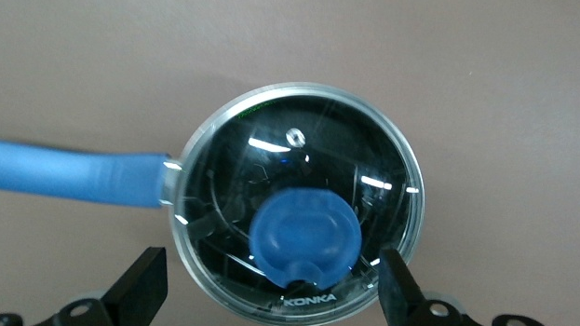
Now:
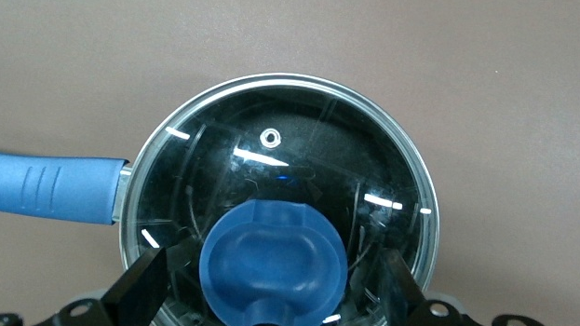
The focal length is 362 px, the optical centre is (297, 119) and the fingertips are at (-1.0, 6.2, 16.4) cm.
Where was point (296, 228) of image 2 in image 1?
[322, 209]
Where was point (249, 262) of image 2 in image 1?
[287, 235]
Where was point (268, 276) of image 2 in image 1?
[301, 245]
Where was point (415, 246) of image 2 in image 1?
[404, 219]
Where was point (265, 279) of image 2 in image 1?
[299, 247]
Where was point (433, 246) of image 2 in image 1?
[419, 219]
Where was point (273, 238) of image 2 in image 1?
[305, 217]
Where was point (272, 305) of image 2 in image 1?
[304, 265]
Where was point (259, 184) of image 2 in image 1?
[286, 173]
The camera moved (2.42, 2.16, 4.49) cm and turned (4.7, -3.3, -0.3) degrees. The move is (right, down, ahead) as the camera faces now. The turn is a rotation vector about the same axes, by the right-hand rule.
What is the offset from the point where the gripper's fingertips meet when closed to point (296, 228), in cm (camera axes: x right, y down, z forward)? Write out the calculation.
Match in image 1: (322, 209)
Lens distortion: small
Without the rotation = (322, 209) rotated by (-4.7, 3.3, 0.3) degrees = (343, 242)
Disparity in x = 343 - 296 = 47 px
Pixels from centre = 343 - 297 = 46 px
Depth = (focal length · move right - pixels from centre · move ahead) / disparity = (362 · 2.42 - 46 · 4.49) / 47 = (876.04 - 206.54) / 47 = 669.5 / 47 = 14.2 cm
Right of the camera = (x - centre x) · depth / focal length = (296 - 297) · 14.2 / 362 = 0.0 cm
Down from the camera = (y - centre y) · depth / focal length = (228 - 119) · 14.2 / 362 = 4.3 cm
From the fingertips = (right, down, depth) - fingertips = (0.0, 4.3, 14.2) - (-1.0, 6.2, 16.4) = (1.0, -1.9, -2.2) cm
Would closing now pinch that exact spot? no
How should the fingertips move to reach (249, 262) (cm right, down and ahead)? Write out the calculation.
Match in image 1: (287, 235)
Lens distortion: small
Without the rotation = (287, 235) rotated by (-4.7, 3.3, 0.3) degrees = (307, 269)
Disparity in x = 307 - 249 = 58 px
Pixels from centre = 307 - 297 = 10 px
Depth = (focal length · move right - pixels from centre · move ahead) / disparity = (362 · 2.42 - 10 · 4.49) / 58 = (876.04 - 44.9) / 58 = 831.14 / 58 = 14.3 cm
Right of the camera = (x - centre x) · depth / focal length = (249 - 297) · 14.3 / 362 = -1.9 cm
Down from the camera = (y - centre y) · depth / focal length = (262 - 119) · 14.3 / 362 = 5.6 cm
From the fingertips = (right, down, depth) - fingertips = (-1.9, 5.6, 14.3) - (-1.0, 6.2, 16.4) = (-0.9, -0.6, -2.1) cm
Would closing now pinch that exact spot? yes
